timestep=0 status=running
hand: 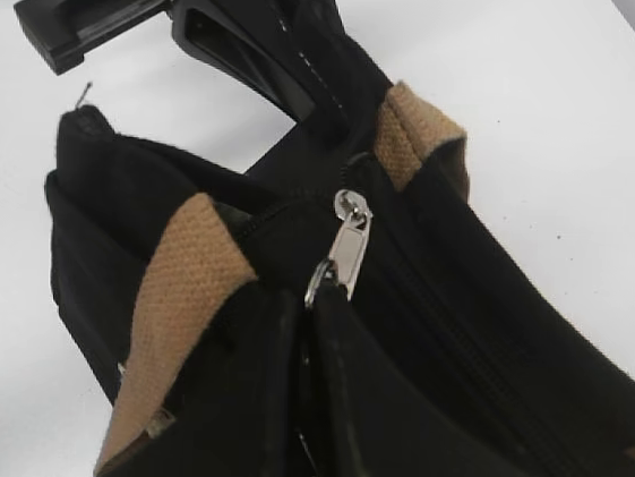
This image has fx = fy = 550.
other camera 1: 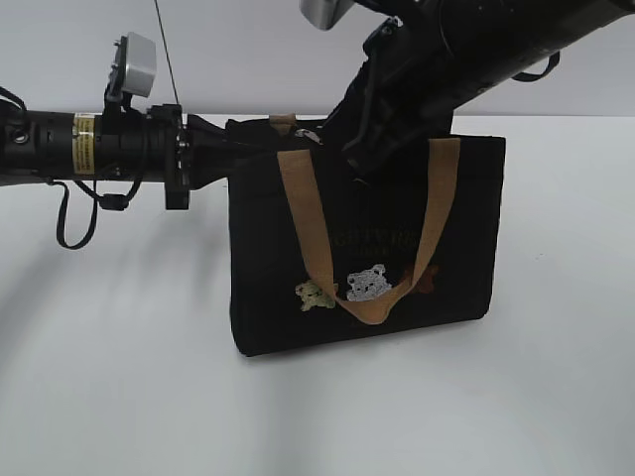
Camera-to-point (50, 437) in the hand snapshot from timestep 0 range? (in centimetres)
About 30.4 centimeters.

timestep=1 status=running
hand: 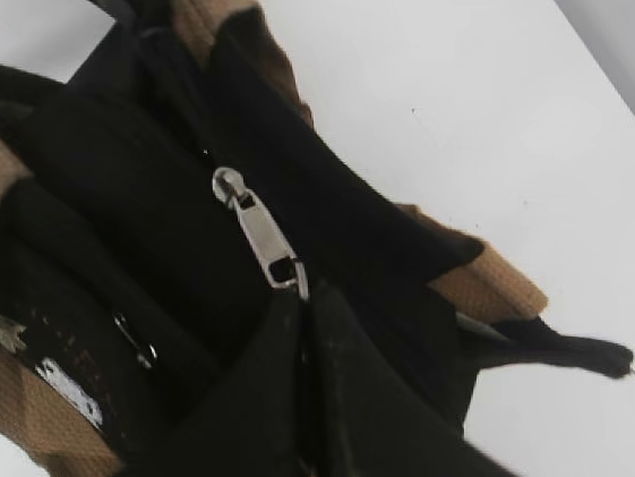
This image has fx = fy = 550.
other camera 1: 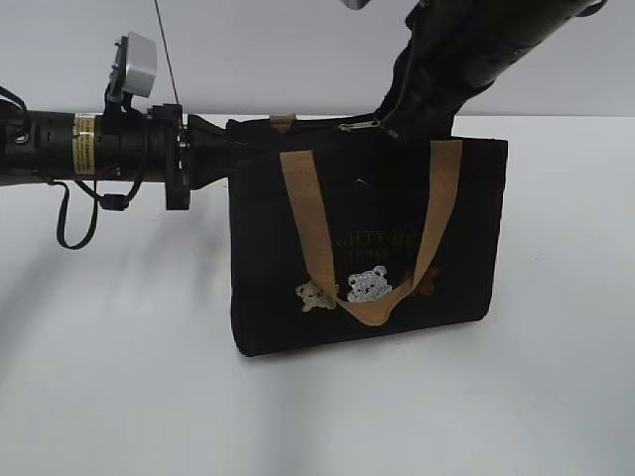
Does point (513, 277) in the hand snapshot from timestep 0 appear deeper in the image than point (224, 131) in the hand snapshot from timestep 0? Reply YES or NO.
NO

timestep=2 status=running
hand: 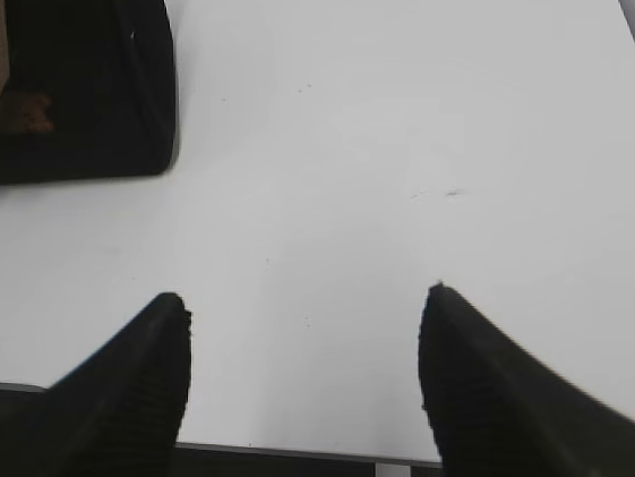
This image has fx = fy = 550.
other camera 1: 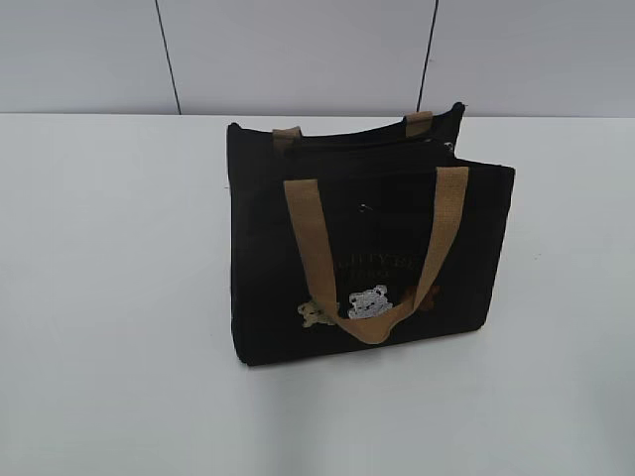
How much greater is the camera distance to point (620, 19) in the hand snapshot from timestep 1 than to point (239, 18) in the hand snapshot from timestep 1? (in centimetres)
That's about 21.8 centimeters.

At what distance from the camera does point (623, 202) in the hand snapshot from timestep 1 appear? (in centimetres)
37.8 centimeters, roughly.

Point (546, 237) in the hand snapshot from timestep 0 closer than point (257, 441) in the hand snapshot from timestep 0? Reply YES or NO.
NO

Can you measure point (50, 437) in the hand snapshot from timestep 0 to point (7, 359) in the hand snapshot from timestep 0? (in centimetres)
Close to 4.9 centimeters.

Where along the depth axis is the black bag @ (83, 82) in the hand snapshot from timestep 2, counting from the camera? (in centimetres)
It's about 32.8 centimeters away.

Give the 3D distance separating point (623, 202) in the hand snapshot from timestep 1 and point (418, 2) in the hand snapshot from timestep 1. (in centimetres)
Around 19.2 centimeters.

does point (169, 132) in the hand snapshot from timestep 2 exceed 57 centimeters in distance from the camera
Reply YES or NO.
NO

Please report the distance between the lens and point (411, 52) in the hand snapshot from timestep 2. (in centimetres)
Close to 44.2 centimeters.

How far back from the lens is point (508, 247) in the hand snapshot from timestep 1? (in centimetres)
36.0 centimeters or so.

